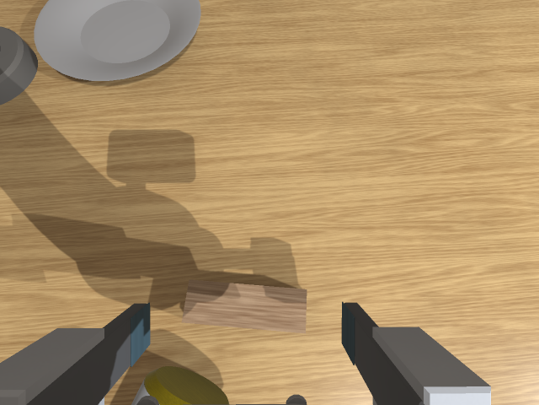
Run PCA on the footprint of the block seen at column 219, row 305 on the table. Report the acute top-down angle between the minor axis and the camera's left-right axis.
approximately 85 deg
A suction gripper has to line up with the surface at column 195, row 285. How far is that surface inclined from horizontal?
approximately 0 deg
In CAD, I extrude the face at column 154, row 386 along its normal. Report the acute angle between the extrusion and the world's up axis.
approximately 57 deg
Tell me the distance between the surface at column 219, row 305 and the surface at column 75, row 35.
approximately 312 millimeters
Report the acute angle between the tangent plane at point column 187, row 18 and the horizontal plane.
approximately 20 deg
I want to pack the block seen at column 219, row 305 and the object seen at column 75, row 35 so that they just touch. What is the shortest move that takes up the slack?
approximately 192 millimeters
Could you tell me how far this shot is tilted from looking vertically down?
approximately 20 deg
